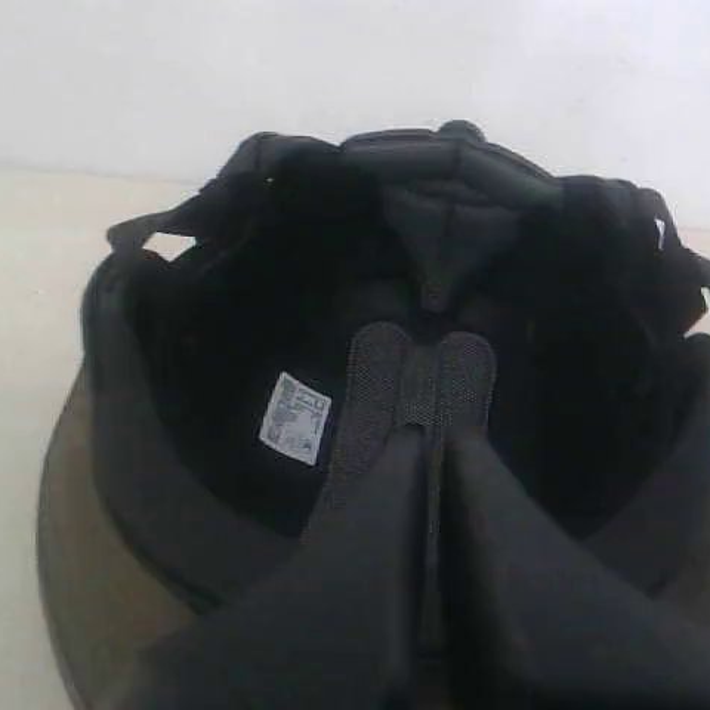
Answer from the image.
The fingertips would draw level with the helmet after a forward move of 23.4 cm.
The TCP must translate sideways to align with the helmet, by 1.4 cm left.
